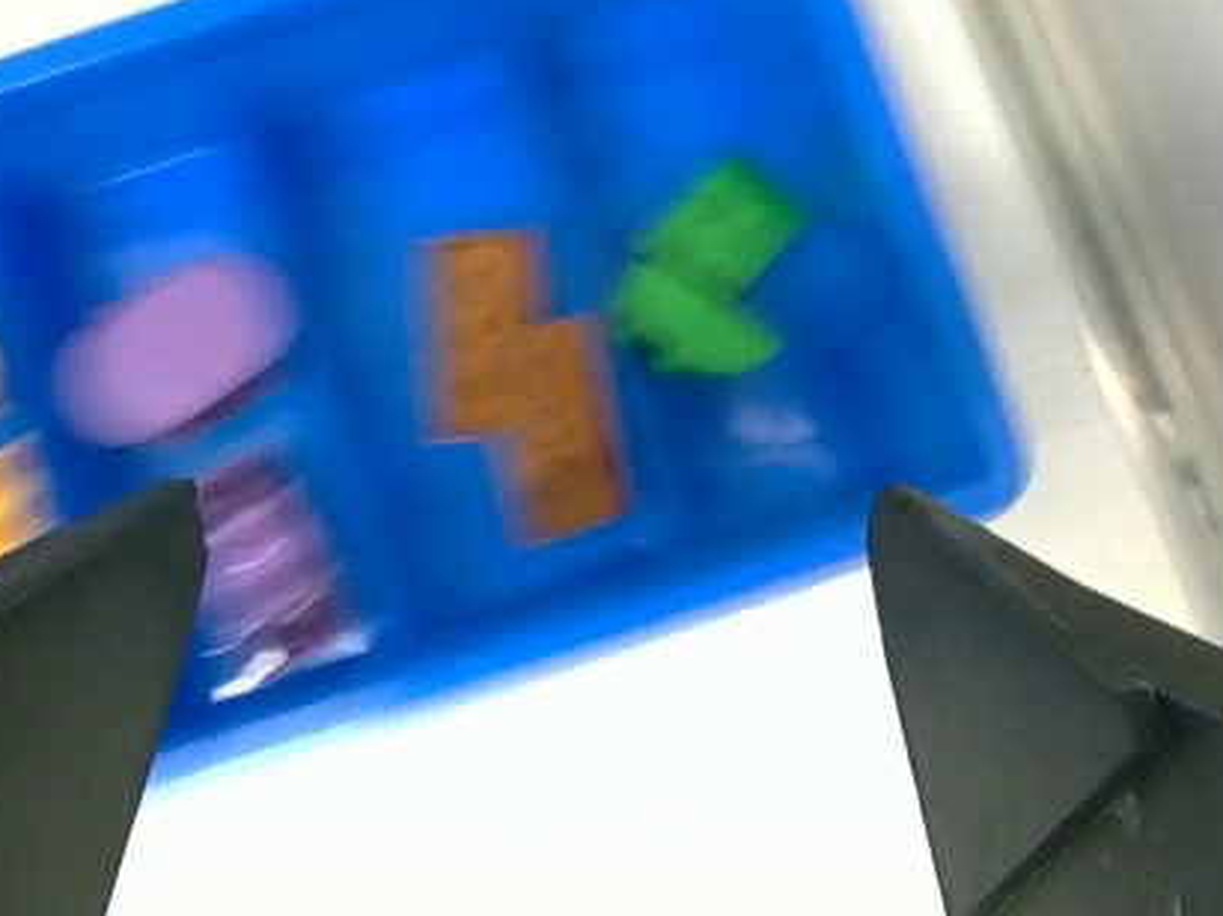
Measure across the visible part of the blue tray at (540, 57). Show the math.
Actual size ≈ 19.9 cm
Opposite edges: (172, 4), (397, 700)
Size in the image = √((397 - 172)² + (700 - 4)²) = 731 px
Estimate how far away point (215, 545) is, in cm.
36.2
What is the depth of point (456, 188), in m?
0.396
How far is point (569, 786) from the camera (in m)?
0.374
